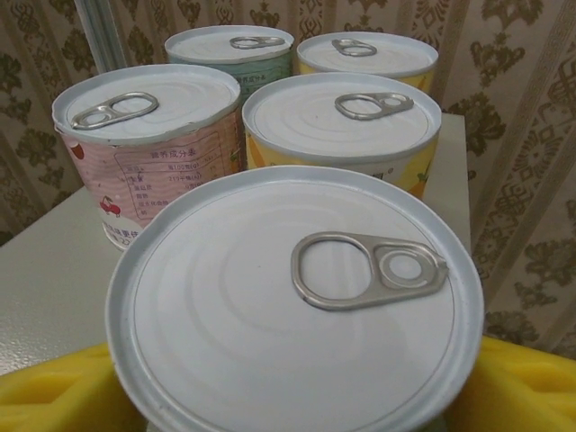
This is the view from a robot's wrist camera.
Is the gap between the fingertips and the blue can at column 253, row 53 smaller than 10 in? -> yes
What side-to-side motion aligns the claw with the yellow can at column 405, row 58? -> right 2.3 in
Work out how far the yellow can at column 405, row 58 is from the camera's viewpoint. -> 7.1 in
vertical gripper-frame offset to the yellow can at column 405, row 58? -> up 2.7 in
